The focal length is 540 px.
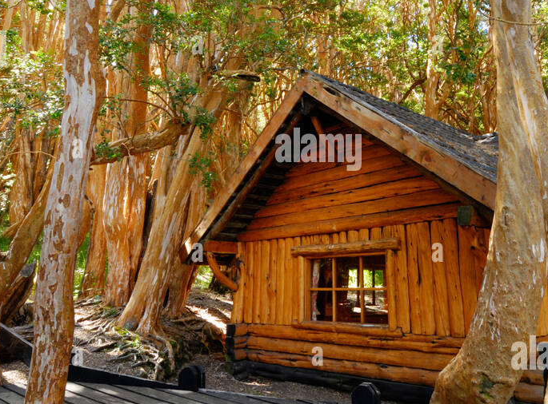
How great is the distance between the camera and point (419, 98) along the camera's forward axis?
20.0 meters

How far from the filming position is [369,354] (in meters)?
8.47

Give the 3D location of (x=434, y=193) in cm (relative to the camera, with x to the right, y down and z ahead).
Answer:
(230, -12, 758)

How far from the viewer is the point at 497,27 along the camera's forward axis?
15.8 ft

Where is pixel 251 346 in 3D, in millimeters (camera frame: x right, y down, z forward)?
(-407, 2811, 10727)

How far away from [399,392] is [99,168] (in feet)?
38.1

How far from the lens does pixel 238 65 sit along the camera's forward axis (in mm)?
12151

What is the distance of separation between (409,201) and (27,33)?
60.9 ft

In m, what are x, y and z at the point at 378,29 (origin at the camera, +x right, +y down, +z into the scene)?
(3.79, -6.24, 19.16)

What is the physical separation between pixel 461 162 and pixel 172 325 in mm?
8537

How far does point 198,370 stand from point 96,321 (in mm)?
6909

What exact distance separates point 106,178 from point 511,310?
12587 millimetres

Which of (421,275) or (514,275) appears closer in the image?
(514,275)

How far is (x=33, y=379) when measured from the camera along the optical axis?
301 cm

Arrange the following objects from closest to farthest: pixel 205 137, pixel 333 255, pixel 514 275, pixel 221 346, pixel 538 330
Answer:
pixel 514 275 < pixel 538 330 < pixel 333 255 < pixel 205 137 < pixel 221 346

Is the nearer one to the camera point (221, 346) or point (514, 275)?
point (514, 275)

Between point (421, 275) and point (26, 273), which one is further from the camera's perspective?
point (26, 273)

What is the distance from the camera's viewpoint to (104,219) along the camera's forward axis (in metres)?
14.7

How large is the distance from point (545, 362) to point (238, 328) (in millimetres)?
6077

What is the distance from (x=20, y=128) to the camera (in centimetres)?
1038

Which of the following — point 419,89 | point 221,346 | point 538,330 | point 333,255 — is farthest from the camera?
point 419,89

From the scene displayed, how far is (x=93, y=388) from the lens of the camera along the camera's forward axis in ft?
21.2

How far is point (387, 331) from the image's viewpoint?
8.15m
